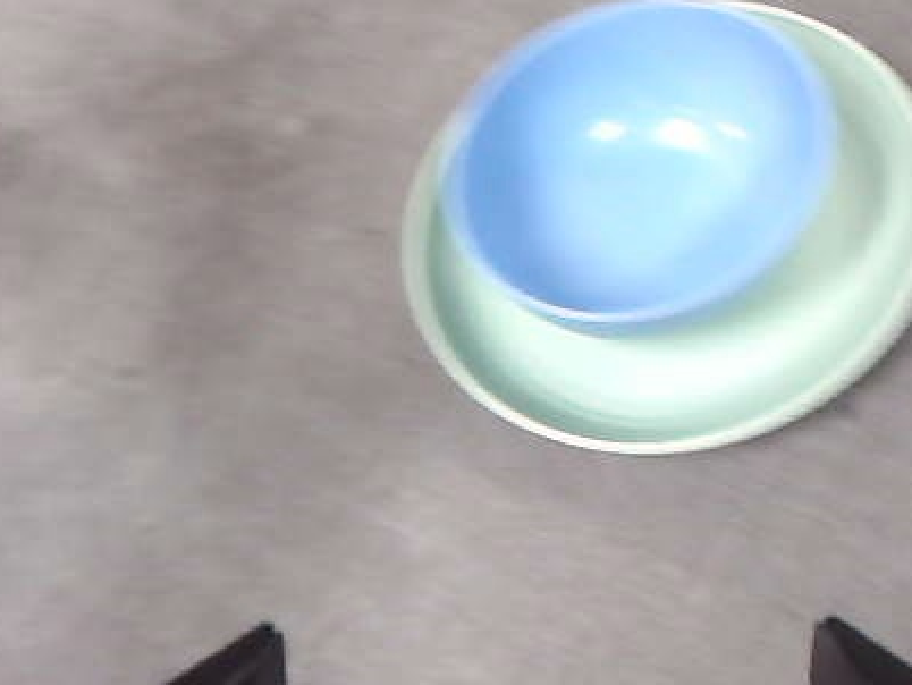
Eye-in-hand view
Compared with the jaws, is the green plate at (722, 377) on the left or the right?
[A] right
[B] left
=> A
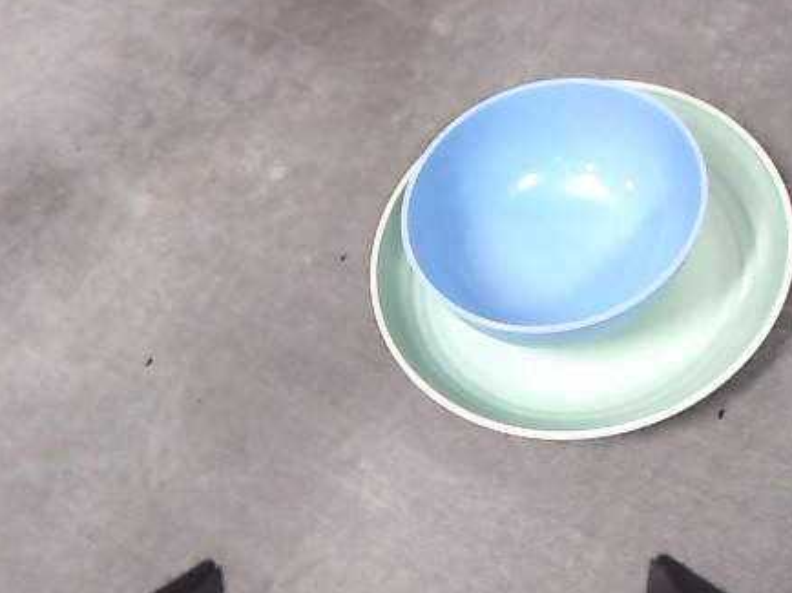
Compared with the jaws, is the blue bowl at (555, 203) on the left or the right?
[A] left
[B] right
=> B
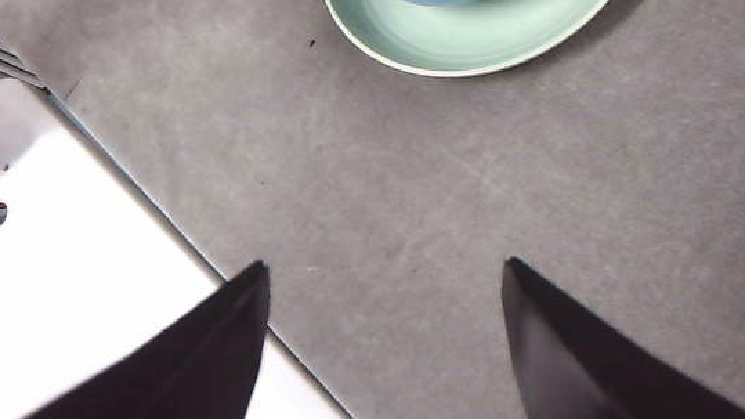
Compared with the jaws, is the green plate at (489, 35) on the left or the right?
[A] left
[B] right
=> B
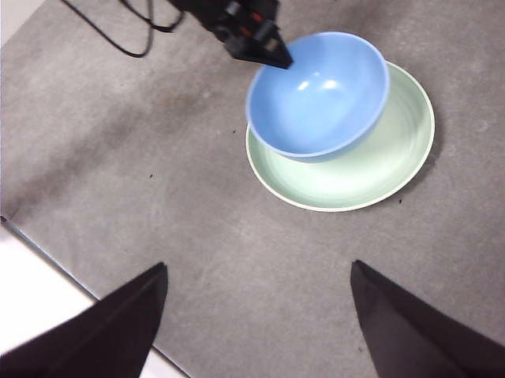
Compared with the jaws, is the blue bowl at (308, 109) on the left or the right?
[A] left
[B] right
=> B
